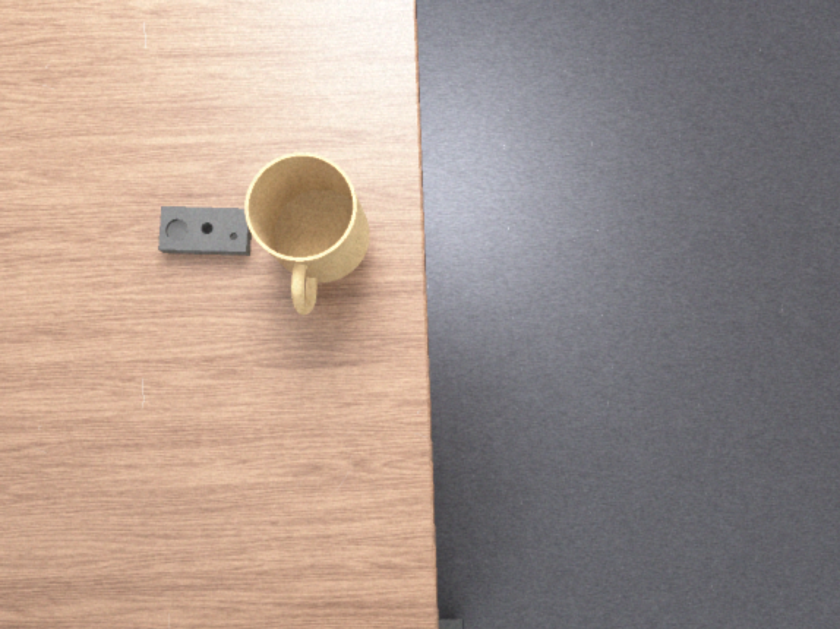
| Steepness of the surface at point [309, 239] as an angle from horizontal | 0 degrees |
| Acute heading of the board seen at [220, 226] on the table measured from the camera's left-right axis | 2 degrees |
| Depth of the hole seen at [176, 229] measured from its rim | 0.5 cm |
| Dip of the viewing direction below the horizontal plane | 80 degrees |
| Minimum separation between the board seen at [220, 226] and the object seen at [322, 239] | 1.9 cm |
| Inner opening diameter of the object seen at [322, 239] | 8.3 cm |
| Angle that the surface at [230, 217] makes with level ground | 0 degrees |
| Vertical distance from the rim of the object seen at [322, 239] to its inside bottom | 8.3 cm |
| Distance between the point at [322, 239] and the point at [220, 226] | 9.0 cm |
